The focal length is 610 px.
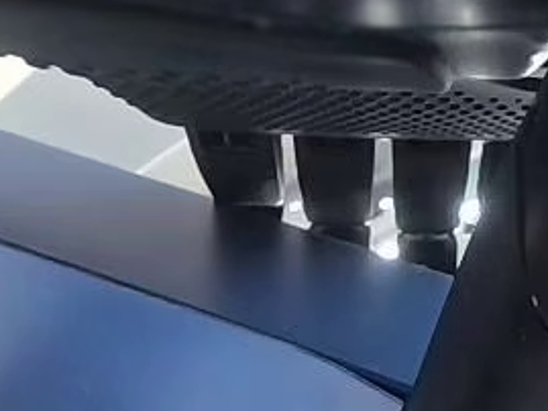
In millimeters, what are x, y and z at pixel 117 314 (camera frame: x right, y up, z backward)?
(-26, -19, -113)

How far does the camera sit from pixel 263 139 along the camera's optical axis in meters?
0.122

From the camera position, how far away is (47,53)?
62 mm

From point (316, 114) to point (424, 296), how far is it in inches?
1.45

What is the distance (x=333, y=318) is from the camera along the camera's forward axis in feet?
0.326

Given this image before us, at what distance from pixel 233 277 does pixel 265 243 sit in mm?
12

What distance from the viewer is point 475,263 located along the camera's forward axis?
55 mm

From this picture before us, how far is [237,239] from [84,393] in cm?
4.5

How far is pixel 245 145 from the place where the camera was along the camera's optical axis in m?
0.123

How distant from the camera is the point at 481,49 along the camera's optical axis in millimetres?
55

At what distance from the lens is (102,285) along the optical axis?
11.1 cm

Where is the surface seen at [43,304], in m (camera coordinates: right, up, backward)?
(-0.040, -0.019, -0.122)

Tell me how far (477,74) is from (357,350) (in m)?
0.048

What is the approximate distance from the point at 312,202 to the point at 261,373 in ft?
0.143

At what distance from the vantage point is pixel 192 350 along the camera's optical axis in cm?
10.7

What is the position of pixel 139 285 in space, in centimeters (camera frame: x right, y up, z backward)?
(-2.1, -1.4, -10.8)

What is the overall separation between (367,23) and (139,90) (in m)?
0.038

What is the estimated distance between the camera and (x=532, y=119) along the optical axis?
0.181 feet
